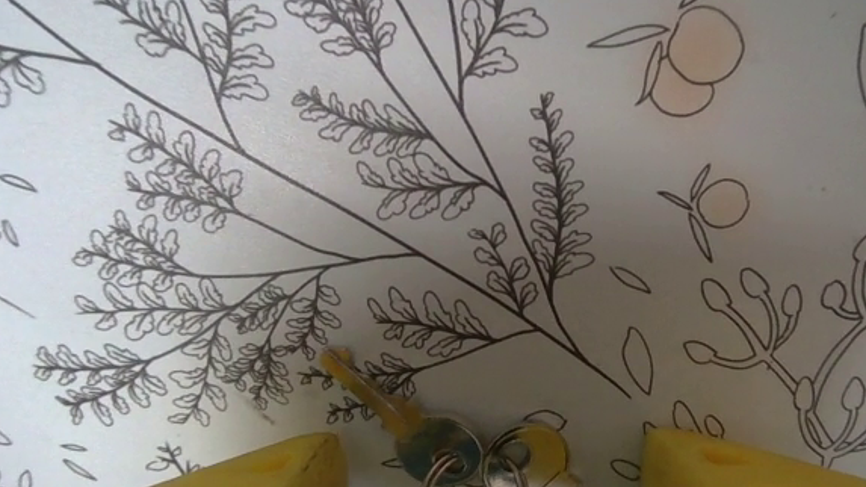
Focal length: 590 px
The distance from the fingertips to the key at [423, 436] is 1.2 cm.
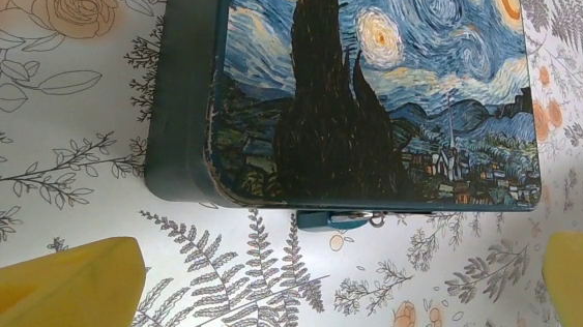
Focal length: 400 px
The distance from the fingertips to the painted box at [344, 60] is 6.4 cm.
